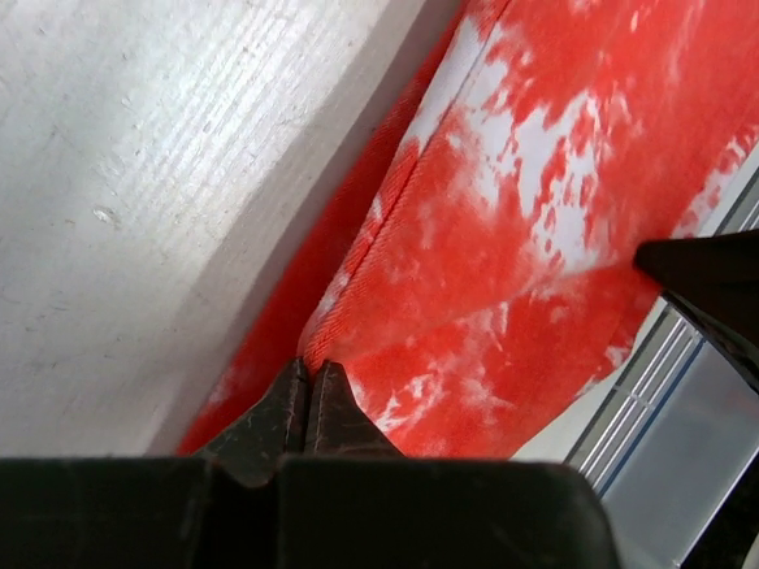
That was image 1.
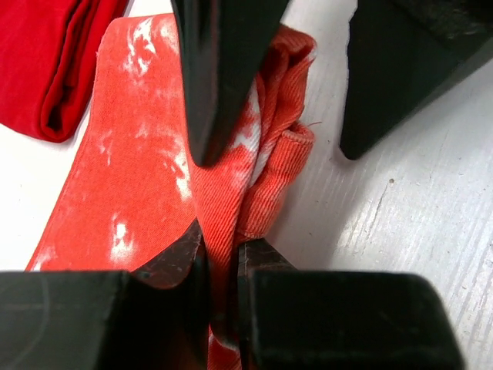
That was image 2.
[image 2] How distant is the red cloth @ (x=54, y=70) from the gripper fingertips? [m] 0.235 metres.
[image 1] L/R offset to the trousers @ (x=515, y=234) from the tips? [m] Right: 0.077 metres.
